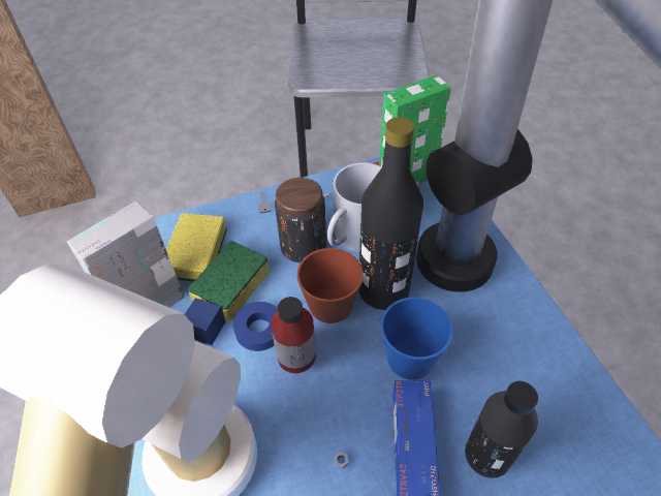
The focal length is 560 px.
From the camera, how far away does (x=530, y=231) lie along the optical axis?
1936mm

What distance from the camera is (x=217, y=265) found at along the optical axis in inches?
32.19

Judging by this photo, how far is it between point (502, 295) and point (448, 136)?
1.546 meters

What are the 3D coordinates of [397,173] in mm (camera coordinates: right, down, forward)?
(75, -84, 632)

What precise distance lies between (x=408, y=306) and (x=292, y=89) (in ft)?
3.788

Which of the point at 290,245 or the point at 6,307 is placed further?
the point at 290,245

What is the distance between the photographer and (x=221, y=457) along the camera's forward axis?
624 mm

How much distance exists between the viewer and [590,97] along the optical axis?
241.0 centimetres

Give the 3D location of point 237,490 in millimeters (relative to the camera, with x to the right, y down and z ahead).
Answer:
(-106, 274, 634)

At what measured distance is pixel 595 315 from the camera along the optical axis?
5.638 ft

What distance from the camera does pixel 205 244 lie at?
2.797ft

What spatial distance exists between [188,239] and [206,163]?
1.387 m

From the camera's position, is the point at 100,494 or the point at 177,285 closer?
the point at 100,494

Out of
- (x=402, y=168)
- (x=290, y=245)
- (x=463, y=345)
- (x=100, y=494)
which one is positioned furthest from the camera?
(x=290, y=245)

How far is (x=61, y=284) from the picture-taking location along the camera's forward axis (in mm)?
393

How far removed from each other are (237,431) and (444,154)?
412 mm

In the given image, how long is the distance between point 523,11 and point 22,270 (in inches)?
72.09

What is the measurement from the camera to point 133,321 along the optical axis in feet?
1.215

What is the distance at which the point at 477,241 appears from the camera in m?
0.776

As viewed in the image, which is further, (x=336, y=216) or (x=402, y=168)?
(x=336, y=216)

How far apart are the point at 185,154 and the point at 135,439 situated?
1.940 meters

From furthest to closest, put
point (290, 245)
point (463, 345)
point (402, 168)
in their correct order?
1. point (290, 245)
2. point (463, 345)
3. point (402, 168)

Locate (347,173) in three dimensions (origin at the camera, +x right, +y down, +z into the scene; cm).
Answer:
(2.6, -11.4, 85.5)
